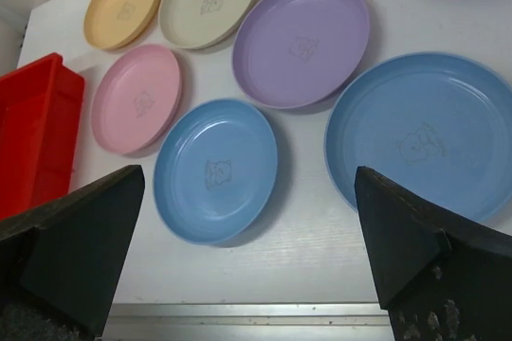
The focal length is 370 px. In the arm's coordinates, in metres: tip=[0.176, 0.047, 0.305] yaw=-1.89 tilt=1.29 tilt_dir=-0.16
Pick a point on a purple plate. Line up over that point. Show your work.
Purple plate: pixel (301, 43)
Where the gripper would land: (391, 238)
Gap right in the picture ≈ -0.091 m
Gap up in the picture ≈ 0.268 m
Picture right, in the arm's axes = (cos(yaw), sin(yaw)) = (cos(-1.89), sin(-1.89)) = (-0.314, -0.949)
Picture up, in the arm's axes = (-sin(yaw), cos(yaw)) = (0.949, -0.314)
Move = gap right · picture right + gap up · picture up = -0.091 · (-0.314, -0.949) + 0.268 · (0.949, -0.314) = (0.283, 0.002) m
New position = tip + move = (0.176, 0.047) + (0.283, 0.002) = (0.459, 0.049) m
Distance to move = √(0.283² + 0.002²) = 0.283 m
Lined up before the move (within 0.02 m)? 0.283 ≥ 0.02, so no
